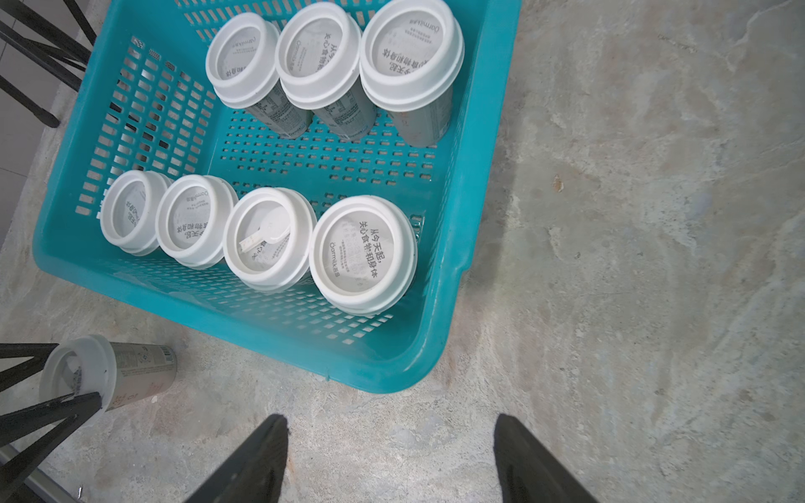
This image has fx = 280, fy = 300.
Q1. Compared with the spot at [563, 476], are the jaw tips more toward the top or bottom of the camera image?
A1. Top.

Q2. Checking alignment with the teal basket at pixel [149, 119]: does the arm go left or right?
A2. left

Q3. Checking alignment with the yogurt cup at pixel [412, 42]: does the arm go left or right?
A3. right

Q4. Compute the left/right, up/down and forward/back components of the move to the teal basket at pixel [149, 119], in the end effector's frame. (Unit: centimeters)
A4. 25.1 left / 8.3 up / 25.6 forward

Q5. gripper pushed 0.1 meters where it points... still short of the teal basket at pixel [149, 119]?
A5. Yes.

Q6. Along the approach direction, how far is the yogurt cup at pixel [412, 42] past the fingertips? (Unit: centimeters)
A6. 18.3

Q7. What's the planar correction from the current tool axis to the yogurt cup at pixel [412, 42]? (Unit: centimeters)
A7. 1.3 right / 13.0 up

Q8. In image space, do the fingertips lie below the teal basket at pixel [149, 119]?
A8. Yes.

